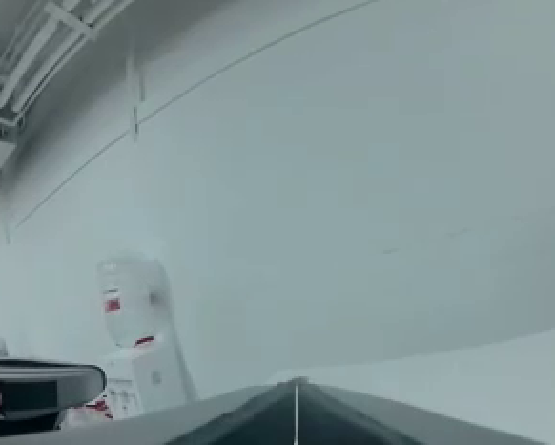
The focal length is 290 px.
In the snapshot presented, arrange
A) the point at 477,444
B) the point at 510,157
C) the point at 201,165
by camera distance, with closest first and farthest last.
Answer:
1. the point at 477,444
2. the point at 510,157
3. the point at 201,165

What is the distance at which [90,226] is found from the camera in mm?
1822

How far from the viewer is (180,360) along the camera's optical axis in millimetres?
1370

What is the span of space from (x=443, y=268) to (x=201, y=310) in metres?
1.070

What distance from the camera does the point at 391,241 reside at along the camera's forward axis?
0.980 metres

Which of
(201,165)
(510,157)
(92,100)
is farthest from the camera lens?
(92,100)

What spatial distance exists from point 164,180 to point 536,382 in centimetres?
165.9

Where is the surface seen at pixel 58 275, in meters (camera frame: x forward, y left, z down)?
(2.020, 1.768, 0.404)

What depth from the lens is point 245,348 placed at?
1.208 meters

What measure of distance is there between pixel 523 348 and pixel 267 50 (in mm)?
1523

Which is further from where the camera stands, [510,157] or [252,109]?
[252,109]

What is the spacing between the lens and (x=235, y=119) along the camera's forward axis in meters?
1.343

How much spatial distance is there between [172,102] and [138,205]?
617 millimetres

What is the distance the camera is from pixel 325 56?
3.832 ft

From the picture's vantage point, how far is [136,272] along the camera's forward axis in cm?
137.8

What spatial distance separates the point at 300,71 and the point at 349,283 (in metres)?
0.938

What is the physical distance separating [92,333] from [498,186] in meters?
2.416

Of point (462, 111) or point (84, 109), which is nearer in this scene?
point (462, 111)

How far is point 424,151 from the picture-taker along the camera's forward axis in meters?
0.958

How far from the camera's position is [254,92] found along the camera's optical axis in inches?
51.59

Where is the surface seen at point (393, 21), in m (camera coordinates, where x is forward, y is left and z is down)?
(1.046, -0.479, -0.869)

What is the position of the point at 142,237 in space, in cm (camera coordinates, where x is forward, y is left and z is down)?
(155.8, 76.2, 8.0)
